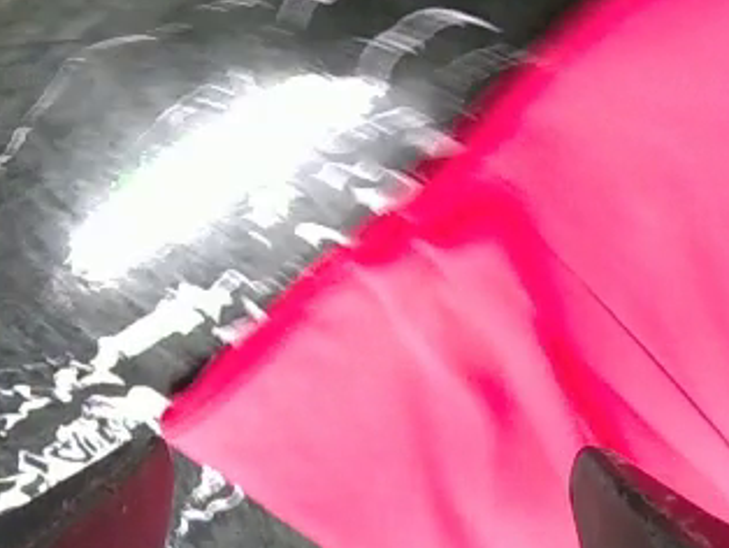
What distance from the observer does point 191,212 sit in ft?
0.764

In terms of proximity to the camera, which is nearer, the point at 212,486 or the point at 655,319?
the point at 655,319

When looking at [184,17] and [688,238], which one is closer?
[184,17]

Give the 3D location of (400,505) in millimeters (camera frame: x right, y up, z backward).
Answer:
(11, -73, -282)

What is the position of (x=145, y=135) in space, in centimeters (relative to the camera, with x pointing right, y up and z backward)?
(-5.3, 3.3, -22.2)

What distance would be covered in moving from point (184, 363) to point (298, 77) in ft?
0.288

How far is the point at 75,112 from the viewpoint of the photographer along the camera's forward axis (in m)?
0.219

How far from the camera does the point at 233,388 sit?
0.837 feet

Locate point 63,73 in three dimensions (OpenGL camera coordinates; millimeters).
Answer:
(-69, 46, -214)

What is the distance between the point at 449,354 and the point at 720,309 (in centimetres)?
7.7

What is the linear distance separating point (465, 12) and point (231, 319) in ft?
0.329

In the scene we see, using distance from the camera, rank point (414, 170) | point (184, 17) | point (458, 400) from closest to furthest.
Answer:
1. point (184, 17)
2. point (414, 170)
3. point (458, 400)

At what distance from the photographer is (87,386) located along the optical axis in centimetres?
25.7

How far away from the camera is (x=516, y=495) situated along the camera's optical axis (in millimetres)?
281

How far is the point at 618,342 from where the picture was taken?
0.252 meters

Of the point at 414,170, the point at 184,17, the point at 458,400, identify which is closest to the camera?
the point at 184,17

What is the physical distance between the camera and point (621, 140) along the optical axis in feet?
0.738

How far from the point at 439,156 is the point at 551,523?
0.132m

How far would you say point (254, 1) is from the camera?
0.685ft

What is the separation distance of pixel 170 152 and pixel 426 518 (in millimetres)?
141

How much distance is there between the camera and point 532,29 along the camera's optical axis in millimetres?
215

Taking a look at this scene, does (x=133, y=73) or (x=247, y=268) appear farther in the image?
(x=247, y=268)

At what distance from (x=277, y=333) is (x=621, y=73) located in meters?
0.111
